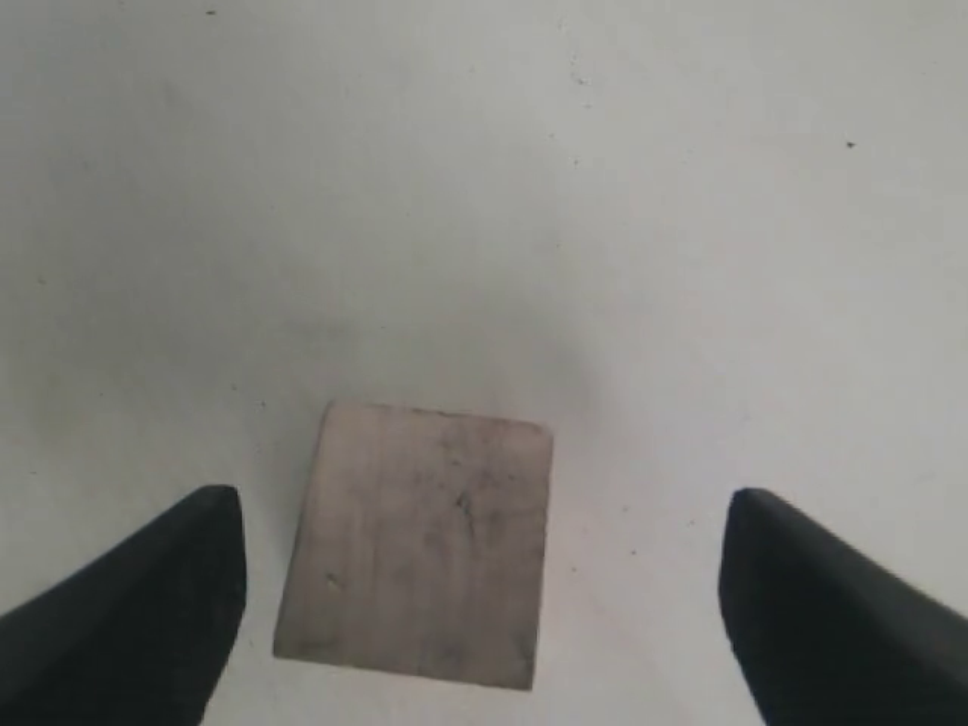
Q1. side-to-side offset of the smallest cube seen at (419, 542) from fingertips
I need it in m. Digits only. Use signs: + is right.
A1. -0.009

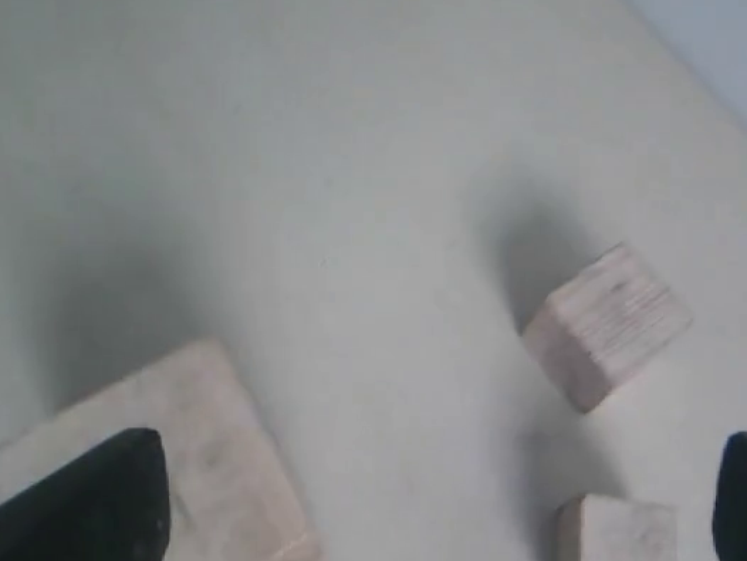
Q2. side-to-side offset of the smallest cube seen at (614, 548) from fingertips
I need it in m. Digits only. Use signs: + is right.
A2. +0.070

